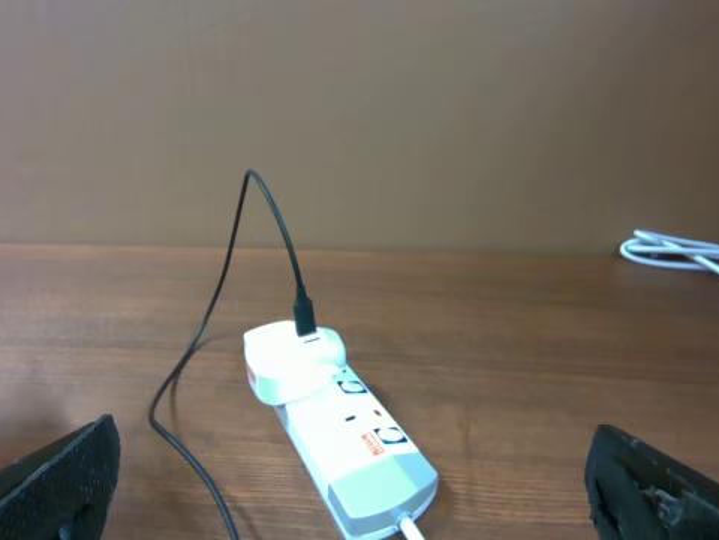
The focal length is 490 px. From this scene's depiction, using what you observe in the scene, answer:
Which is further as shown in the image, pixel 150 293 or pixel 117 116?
pixel 117 116

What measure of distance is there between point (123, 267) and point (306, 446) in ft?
1.300

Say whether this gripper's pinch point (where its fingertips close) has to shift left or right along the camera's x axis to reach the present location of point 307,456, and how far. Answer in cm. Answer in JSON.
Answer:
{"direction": "left", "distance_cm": 3.2}

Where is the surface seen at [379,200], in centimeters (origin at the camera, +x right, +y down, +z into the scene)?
(2.6, -8.8, 61.6)

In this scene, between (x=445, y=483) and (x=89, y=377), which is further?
(x=89, y=377)

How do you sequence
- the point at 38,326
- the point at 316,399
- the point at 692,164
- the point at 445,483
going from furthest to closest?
the point at 692,164 > the point at 38,326 > the point at 316,399 > the point at 445,483

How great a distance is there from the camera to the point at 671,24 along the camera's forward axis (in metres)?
0.514

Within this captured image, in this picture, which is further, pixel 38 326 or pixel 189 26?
pixel 189 26

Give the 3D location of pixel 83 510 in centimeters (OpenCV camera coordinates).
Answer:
(-4.8, 4.2, 8.3)

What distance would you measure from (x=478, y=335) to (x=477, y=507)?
191mm

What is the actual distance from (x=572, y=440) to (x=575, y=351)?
116 mm

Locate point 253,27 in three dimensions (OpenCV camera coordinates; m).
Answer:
(-0.116, -0.266, 0.530)

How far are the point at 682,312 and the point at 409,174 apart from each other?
1.081 ft

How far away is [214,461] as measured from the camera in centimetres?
32.4

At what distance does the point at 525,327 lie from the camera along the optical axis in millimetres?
472

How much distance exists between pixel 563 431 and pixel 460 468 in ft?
0.289

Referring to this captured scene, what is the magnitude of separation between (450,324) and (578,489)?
198 mm

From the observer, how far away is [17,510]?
2.61 inches

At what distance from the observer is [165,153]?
1.963 feet

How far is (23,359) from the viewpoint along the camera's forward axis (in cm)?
42.4

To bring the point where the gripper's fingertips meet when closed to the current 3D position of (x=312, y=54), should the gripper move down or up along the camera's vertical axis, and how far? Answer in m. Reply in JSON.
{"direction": "up", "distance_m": 0.275}

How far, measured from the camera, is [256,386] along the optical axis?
13.21 inches

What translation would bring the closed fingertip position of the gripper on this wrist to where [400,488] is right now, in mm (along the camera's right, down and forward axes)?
(25, 90, 182)

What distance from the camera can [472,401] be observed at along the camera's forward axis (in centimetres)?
37.9

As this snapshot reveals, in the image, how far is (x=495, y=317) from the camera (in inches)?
19.36

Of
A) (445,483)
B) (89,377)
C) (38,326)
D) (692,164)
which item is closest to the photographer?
(445,483)

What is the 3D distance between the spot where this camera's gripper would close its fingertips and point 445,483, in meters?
0.243
